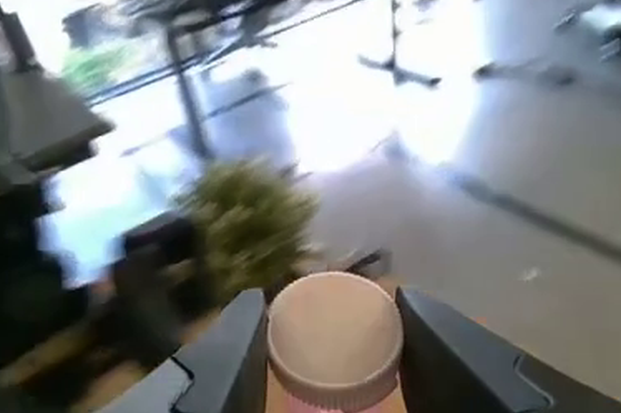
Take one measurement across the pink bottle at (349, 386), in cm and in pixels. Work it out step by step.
True span ≈ 2.0 cm
Opposite edges: (283, 386), (394, 386)
Span in pixels = 394 - 283 = 111 px
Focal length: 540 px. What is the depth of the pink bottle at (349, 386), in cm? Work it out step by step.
Depth = focal length · true span / span in pixels = 540 · 2.0 / 111 = 9.7 cm
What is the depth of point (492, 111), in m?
2.703
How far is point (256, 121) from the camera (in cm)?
302.6
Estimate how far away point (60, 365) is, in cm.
24.9
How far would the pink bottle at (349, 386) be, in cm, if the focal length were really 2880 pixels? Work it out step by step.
Depth = focal length · true span / span in pixels = 2880 · 2.0 / 111 = 51.9 cm
